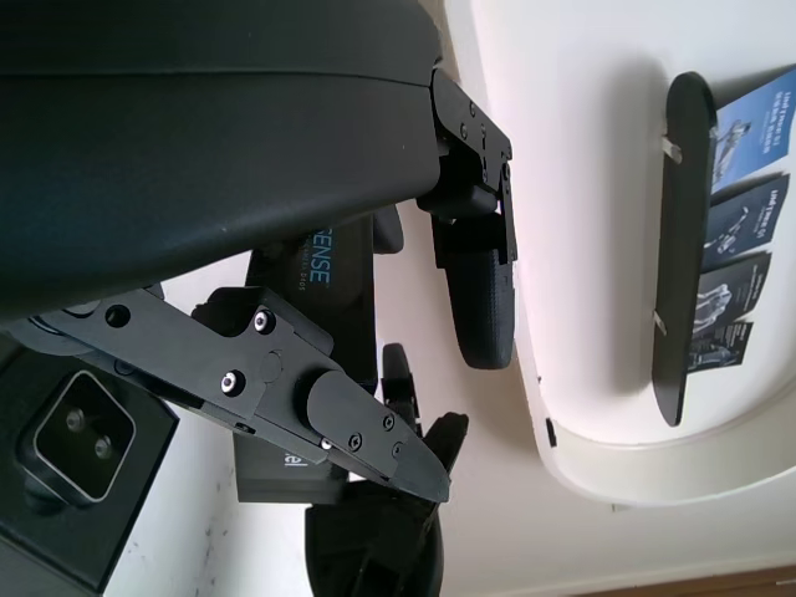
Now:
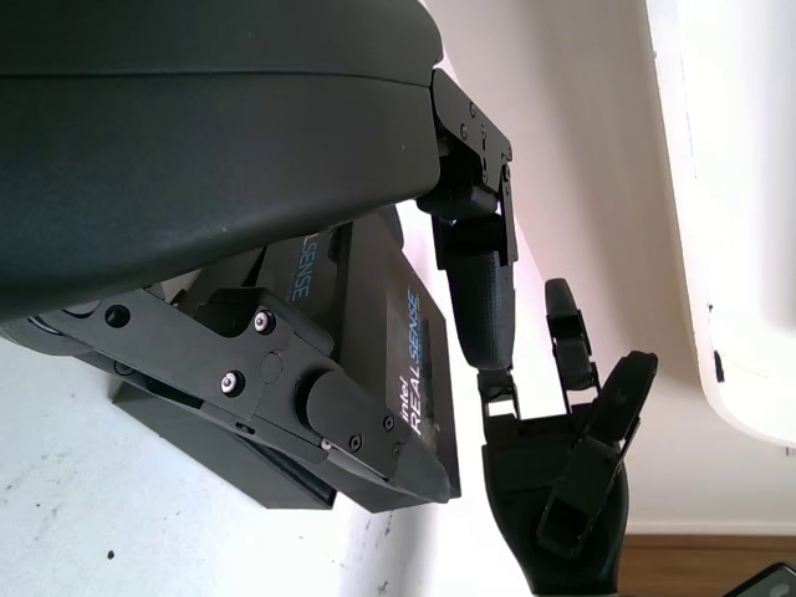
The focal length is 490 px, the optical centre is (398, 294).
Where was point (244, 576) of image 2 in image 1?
out of view
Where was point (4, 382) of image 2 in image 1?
out of view
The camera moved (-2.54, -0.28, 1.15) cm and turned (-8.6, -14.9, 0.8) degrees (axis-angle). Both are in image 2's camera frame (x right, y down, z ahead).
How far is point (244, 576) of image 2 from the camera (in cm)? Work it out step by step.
Match in image 1: out of view, so can't triangulate
Estimated depth ≈ 21.4 cm
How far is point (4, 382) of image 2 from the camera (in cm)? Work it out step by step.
Match in image 1: out of view, so can't triangulate
Estimated depth ≈ 14.2 cm
